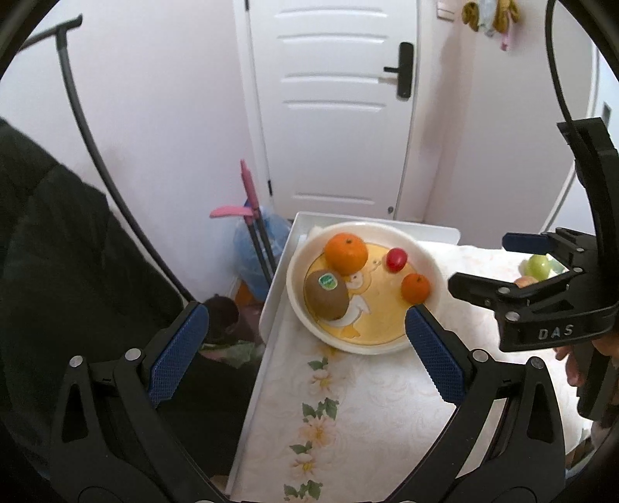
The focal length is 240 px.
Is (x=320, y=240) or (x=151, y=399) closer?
(x=151, y=399)

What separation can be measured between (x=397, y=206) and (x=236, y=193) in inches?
35.11

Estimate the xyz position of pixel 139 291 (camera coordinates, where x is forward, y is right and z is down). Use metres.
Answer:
(0.342, -0.303, 0.100)

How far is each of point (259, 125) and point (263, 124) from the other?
23 millimetres

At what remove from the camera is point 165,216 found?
633 mm

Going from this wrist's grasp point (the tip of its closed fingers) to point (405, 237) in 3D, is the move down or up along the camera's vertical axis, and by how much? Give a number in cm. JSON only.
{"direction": "up", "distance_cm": 3.4}

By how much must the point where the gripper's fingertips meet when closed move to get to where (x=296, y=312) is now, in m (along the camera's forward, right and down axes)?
(0.115, -0.012, 0.046)

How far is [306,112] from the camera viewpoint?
1.036 m

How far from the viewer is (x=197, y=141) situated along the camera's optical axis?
0.733 m

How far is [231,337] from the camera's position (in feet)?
2.632

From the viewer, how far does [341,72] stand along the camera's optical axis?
868 mm

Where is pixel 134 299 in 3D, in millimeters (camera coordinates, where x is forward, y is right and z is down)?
(318, -298, 108)

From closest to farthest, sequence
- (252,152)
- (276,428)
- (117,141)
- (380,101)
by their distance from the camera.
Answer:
(276,428) < (117,141) < (380,101) < (252,152)

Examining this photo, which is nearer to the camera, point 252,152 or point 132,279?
point 132,279

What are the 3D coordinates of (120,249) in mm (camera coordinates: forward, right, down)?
(328, -334, 23)

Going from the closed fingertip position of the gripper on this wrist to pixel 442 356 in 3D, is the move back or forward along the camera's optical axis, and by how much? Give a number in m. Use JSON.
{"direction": "back", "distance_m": 0.063}

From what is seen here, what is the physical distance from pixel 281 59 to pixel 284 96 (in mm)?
193

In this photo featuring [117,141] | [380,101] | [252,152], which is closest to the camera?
[117,141]

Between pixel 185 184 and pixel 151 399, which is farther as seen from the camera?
pixel 185 184

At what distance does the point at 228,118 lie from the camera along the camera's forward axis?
35.42 inches

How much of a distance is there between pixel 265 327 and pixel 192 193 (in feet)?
2.216

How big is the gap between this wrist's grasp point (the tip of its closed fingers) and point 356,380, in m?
0.157

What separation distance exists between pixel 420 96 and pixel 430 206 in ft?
2.041

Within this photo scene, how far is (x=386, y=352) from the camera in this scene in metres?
0.208

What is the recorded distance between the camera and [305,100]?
0.992 metres

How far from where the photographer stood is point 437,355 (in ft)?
0.231

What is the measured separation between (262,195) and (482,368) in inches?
56.07
